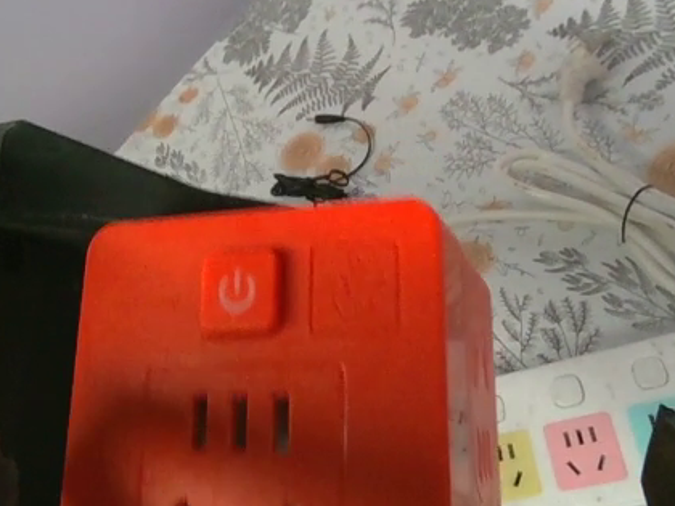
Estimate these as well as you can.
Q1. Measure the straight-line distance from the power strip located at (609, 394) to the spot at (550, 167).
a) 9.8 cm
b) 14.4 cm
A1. b) 14.4 cm

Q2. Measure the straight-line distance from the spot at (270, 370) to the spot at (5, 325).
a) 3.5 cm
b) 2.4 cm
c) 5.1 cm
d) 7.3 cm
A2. d) 7.3 cm

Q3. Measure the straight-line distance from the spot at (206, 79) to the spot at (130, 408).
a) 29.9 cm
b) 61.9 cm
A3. b) 61.9 cm

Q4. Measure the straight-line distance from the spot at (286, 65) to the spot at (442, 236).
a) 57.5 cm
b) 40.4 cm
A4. a) 57.5 cm

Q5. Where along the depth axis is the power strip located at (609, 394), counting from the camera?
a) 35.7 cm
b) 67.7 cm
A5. a) 35.7 cm

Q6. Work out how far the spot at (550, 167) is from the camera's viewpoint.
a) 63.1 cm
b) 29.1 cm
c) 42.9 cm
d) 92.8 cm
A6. c) 42.9 cm

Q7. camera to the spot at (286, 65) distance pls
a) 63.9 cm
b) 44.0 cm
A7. a) 63.9 cm

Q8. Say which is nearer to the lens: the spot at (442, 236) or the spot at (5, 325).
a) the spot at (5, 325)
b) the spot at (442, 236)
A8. b) the spot at (442, 236)

